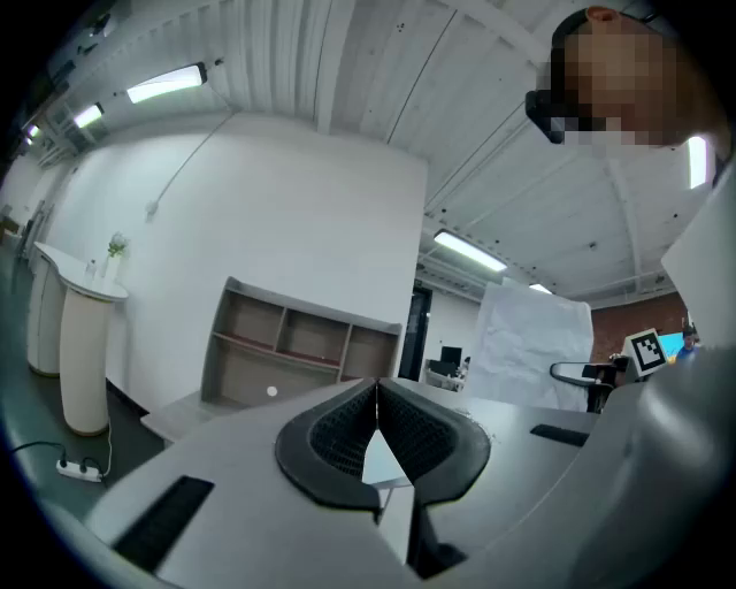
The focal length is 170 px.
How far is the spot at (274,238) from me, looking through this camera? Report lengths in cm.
70
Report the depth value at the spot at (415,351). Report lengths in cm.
299
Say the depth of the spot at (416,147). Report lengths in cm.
102
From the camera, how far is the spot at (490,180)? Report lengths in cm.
111
